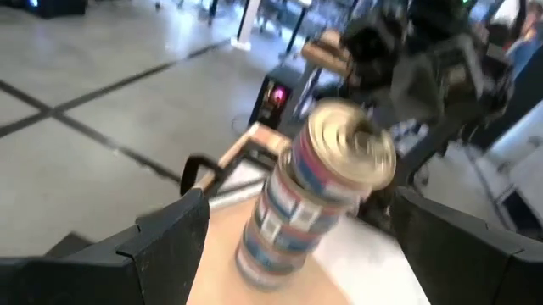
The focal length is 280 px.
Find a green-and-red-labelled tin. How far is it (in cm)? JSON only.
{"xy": [311, 215], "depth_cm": 23.8}
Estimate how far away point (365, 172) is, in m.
0.218
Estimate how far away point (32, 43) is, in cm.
202.3
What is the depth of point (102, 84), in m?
1.961
